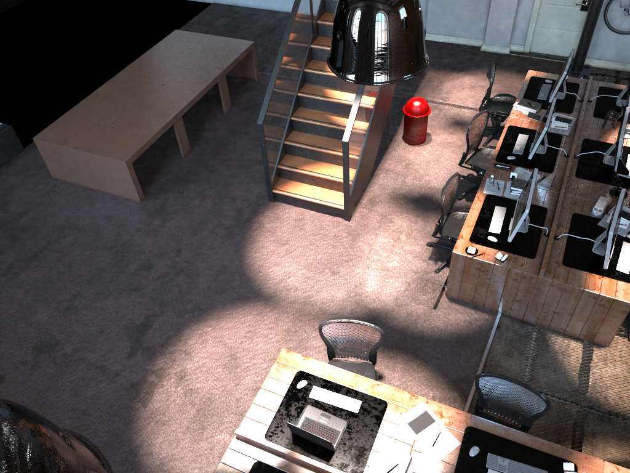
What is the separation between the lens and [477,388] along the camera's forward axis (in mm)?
4514

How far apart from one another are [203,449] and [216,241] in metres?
2.79

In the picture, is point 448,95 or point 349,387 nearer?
point 349,387

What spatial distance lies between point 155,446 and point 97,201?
13.0 ft

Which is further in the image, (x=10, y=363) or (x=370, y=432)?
(x=10, y=363)

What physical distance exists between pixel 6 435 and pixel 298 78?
22.9ft

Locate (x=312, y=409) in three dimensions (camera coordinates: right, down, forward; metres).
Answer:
(-0.02, 1.45, 4.57)

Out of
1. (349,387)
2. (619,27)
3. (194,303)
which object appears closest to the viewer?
(349,387)

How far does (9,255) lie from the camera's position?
7175mm

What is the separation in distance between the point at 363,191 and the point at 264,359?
2.89 metres

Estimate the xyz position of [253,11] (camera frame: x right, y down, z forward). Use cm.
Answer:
(-137, -504, 1222)

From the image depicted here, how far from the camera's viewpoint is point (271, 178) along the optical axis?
24.4ft

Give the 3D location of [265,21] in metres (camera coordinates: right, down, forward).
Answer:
(-1.07, -4.65, 11.81)

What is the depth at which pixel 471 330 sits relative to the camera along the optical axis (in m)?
5.92

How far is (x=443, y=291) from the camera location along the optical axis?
6341mm

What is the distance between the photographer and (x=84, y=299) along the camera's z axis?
21.5ft

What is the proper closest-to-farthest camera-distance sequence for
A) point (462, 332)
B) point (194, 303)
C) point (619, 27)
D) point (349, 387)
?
point (349, 387), point (462, 332), point (194, 303), point (619, 27)

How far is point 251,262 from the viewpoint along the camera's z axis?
683 cm

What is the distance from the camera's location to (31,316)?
21.1ft

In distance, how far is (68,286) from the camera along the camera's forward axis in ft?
22.0

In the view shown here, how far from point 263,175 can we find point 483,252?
3.58 metres

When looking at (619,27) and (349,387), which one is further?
(619,27)

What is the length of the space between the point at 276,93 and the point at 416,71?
4843 millimetres
